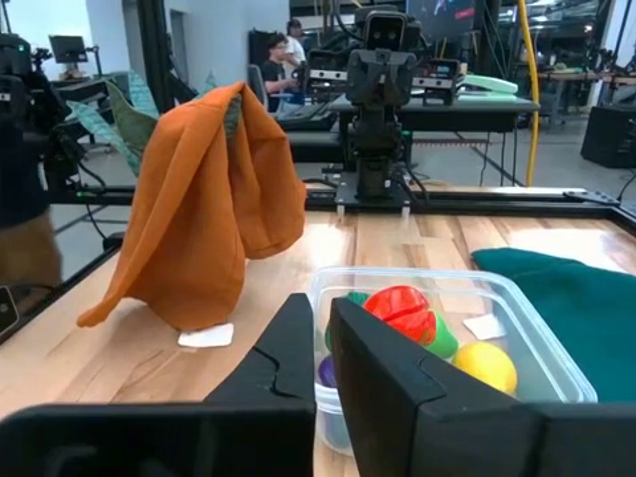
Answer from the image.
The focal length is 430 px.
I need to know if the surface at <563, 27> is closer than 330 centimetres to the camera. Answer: No
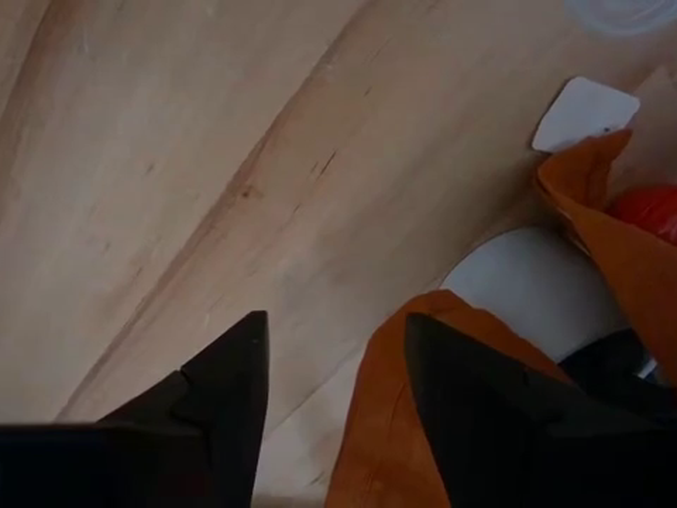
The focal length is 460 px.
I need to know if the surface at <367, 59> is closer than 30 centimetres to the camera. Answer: Yes
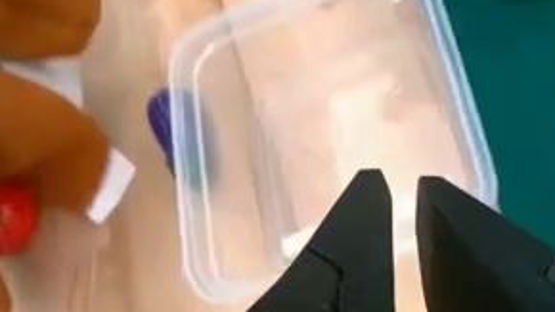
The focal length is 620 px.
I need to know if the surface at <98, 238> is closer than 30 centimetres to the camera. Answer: No
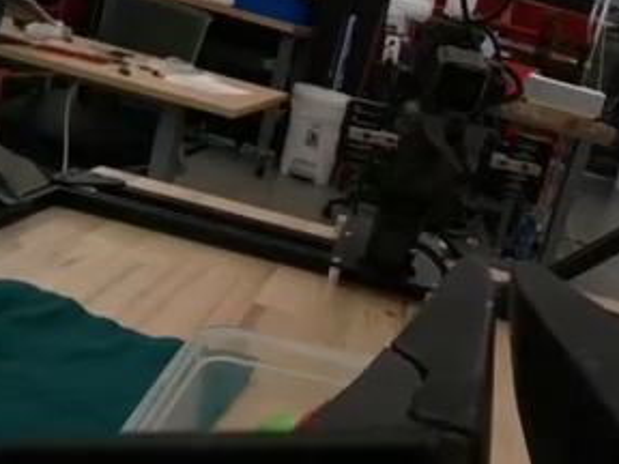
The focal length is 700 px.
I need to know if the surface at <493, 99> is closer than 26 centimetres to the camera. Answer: No
